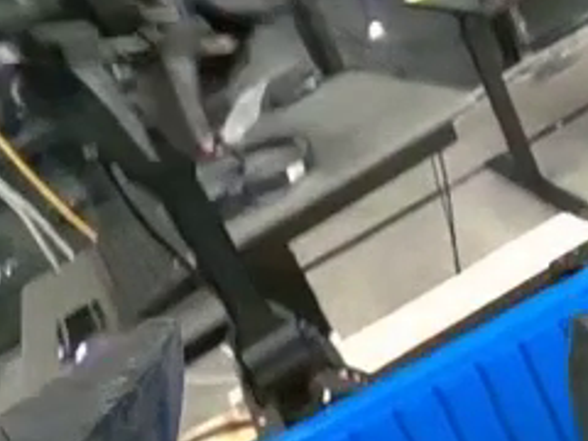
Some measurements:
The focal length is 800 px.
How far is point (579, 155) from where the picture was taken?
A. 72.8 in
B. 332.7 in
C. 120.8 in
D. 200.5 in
C
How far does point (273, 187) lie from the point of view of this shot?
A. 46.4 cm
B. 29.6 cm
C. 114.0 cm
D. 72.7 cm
C
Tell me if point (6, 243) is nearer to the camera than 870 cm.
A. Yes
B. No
A
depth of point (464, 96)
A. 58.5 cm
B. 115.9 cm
B
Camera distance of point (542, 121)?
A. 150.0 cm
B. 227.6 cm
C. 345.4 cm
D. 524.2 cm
C
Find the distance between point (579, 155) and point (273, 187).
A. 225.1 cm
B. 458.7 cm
A
